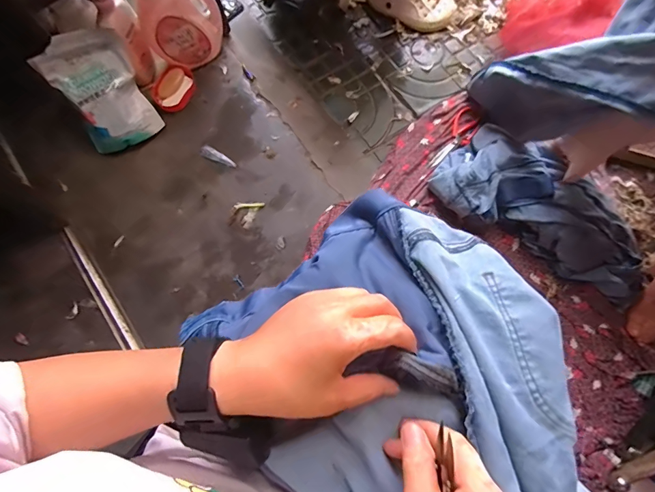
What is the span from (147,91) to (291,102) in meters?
0.379

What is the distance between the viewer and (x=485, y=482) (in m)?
0.241

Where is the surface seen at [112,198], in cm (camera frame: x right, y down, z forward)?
(-53.1, -11.7, 95.7)

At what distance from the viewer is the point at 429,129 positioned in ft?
3.404

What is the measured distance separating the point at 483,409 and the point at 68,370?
33.0cm

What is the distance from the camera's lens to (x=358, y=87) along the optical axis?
3.521 ft

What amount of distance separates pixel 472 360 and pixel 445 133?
0.854 m

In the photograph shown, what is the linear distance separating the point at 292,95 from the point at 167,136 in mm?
337

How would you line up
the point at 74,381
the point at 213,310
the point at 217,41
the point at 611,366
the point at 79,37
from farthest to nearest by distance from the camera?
the point at 217,41, the point at 611,366, the point at 79,37, the point at 213,310, the point at 74,381

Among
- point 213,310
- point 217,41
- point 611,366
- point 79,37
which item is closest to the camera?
point 213,310

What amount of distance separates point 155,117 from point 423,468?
985 millimetres

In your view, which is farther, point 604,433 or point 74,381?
point 604,433

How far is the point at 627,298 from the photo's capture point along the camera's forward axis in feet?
2.965

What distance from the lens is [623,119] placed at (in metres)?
0.703

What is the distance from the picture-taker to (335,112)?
1.030 m

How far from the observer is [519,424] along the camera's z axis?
0.978 ft

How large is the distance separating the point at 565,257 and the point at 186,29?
40.98 inches

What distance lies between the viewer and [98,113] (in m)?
0.888

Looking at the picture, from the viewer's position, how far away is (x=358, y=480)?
0.305m

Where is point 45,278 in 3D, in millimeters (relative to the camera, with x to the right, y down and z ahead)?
(-651, 75, 893)

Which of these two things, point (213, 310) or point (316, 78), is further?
point (316, 78)

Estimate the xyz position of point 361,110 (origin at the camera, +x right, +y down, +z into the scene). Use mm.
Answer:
(94, -368, 1050)

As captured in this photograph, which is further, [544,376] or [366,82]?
[366,82]
